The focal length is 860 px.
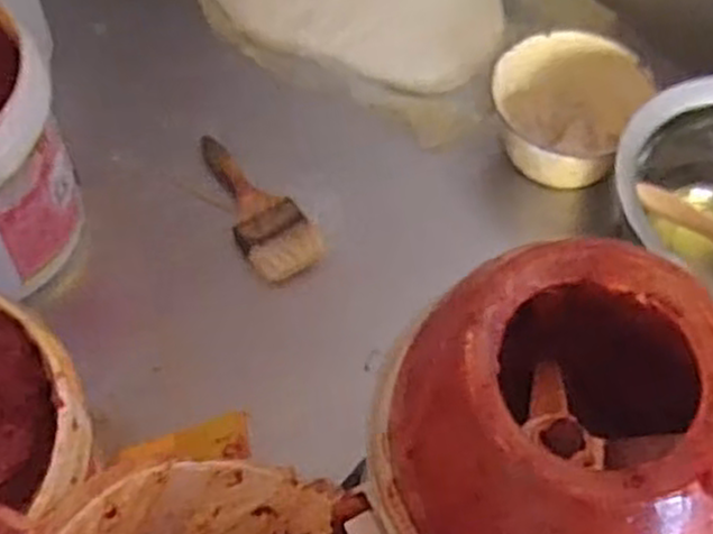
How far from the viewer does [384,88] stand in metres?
0.973

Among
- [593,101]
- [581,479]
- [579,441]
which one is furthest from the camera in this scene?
[593,101]

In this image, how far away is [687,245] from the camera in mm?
819

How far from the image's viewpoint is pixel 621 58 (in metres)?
0.878

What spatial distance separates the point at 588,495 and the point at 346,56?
753 millimetres

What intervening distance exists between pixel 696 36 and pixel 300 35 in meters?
0.462

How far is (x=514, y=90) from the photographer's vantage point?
914 millimetres

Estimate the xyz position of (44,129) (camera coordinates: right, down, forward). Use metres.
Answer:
(-0.270, -0.120, 0.771)

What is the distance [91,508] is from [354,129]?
574 millimetres

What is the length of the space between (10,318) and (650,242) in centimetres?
51.0

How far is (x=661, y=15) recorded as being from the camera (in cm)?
98.8

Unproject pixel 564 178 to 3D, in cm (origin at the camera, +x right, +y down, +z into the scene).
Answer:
(21.6, -9.1, 87.9)

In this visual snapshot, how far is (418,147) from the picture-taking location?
36.74 inches

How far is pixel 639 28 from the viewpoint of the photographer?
1015 millimetres

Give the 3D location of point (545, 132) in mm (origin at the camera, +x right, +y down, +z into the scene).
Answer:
(207, -147, 928)

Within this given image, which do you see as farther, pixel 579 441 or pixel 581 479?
pixel 579 441

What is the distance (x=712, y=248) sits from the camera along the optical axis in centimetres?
80.4

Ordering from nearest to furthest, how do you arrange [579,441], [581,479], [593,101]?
[581,479] → [579,441] → [593,101]

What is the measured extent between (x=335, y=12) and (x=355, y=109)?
16.0 cm

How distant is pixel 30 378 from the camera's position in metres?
0.583

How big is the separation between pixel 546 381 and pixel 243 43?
25.10 inches

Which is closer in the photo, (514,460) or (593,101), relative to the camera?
(514,460)
